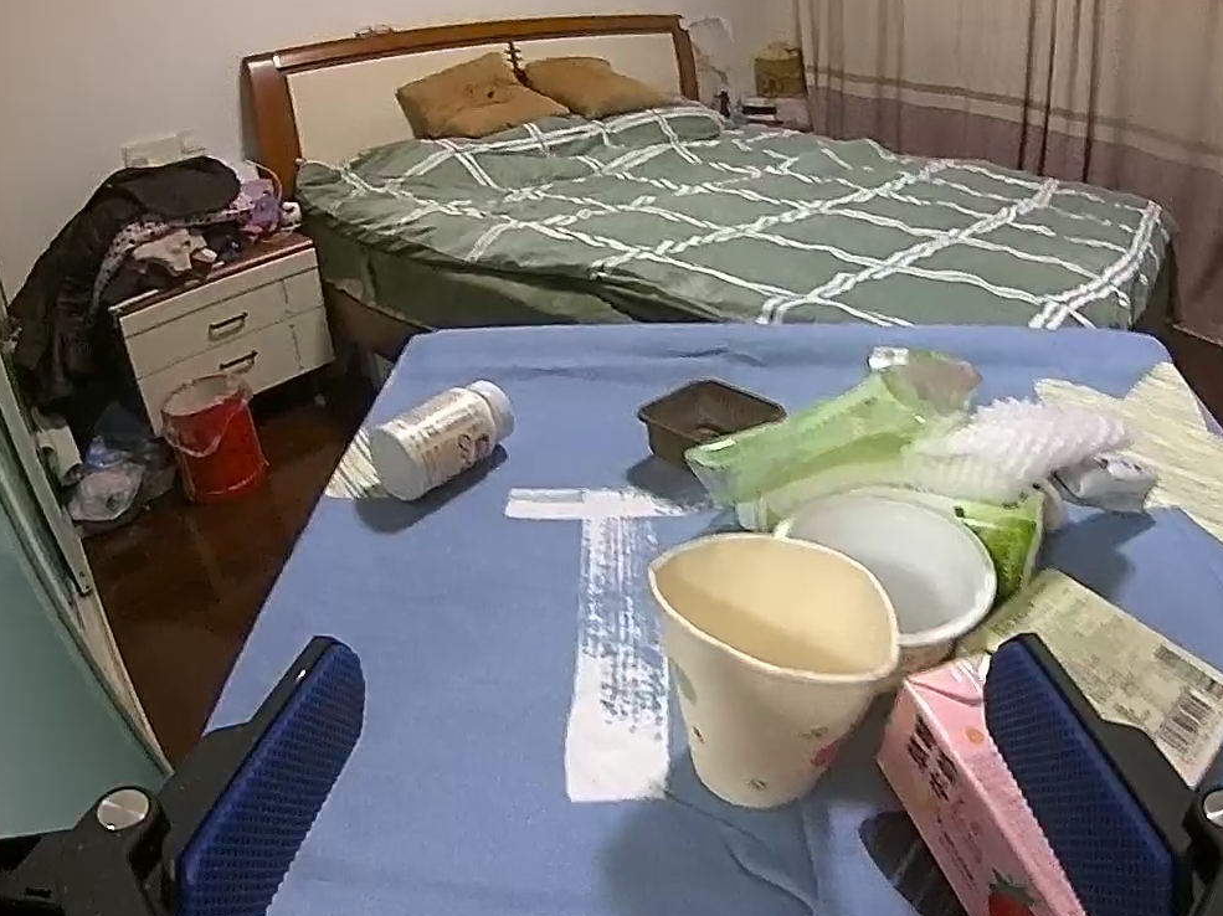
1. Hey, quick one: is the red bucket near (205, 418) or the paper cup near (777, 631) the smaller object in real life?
paper cup
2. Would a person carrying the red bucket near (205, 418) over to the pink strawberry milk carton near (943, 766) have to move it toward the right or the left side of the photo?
right
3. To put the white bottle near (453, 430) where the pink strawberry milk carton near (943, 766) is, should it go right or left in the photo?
right
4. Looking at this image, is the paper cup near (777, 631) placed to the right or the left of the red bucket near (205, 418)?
right
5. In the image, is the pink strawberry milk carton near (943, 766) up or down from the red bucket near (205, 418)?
down
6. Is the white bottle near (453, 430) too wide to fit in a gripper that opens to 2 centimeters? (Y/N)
Y
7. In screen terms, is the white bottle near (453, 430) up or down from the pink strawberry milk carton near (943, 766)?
up
